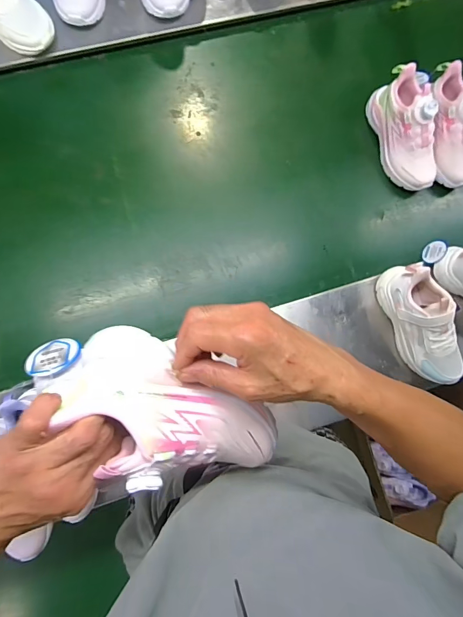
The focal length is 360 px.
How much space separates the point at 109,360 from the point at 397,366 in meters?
0.604

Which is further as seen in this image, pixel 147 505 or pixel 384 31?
pixel 384 31

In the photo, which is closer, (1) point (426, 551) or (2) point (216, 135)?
(1) point (426, 551)

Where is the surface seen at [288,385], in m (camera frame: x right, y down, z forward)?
(0.044, 0.061, 0.281)

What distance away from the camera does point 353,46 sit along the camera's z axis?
0.795 m

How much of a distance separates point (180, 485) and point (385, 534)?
281mm

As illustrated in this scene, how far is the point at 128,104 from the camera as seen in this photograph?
0.700m

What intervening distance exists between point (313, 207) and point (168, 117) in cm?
34.2

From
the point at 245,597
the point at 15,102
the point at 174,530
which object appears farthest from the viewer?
the point at 15,102

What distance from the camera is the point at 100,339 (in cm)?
30.4

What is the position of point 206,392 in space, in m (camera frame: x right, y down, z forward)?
(-0.022, 0.075, 0.317)

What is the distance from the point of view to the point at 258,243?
2.355 ft

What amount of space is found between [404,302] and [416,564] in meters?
0.469

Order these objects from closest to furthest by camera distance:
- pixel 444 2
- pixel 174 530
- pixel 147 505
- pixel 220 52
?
pixel 174 530 → pixel 147 505 → pixel 220 52 → pixel 444 2

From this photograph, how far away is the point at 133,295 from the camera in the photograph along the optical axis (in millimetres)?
674

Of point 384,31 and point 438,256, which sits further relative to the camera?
point 384,31

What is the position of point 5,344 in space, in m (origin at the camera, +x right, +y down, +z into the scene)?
(-0.433, 0.070, 0.672)

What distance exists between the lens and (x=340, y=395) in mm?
295

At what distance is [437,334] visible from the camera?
0.650m

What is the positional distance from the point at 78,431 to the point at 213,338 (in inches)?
4.78

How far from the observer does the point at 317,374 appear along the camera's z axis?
28.8cm

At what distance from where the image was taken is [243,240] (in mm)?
719

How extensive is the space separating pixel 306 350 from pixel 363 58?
79.1 cm
